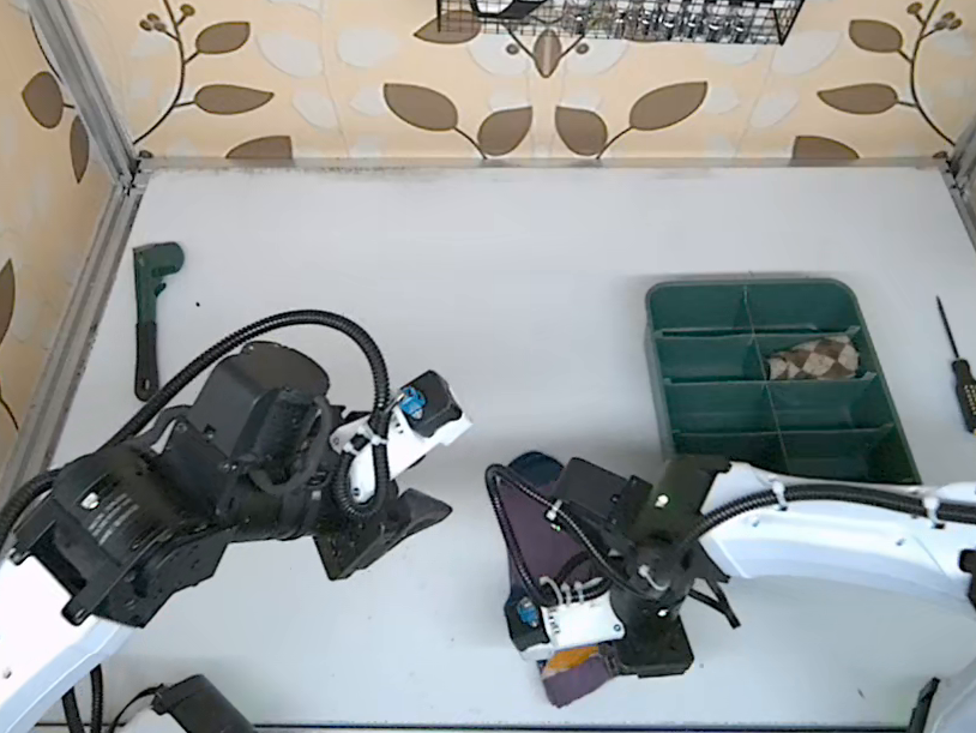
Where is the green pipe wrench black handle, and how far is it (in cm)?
(151, 260), 110.1 cm
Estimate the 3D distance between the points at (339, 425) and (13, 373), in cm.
57.5
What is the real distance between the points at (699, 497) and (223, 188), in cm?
84.2
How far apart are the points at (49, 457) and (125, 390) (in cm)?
10.3
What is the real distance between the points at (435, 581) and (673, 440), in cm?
27.0
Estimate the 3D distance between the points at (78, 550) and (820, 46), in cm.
99.6
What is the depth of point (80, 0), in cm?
107.1
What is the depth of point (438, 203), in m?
1.210
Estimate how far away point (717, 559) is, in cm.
59.4
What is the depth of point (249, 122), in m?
1.216
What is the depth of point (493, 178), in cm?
121.9
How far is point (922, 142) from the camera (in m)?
1.237
